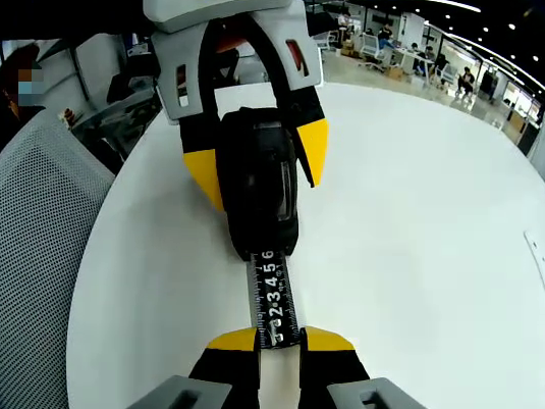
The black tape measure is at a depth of 0.131 metres.
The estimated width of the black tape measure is 0.023 metres.
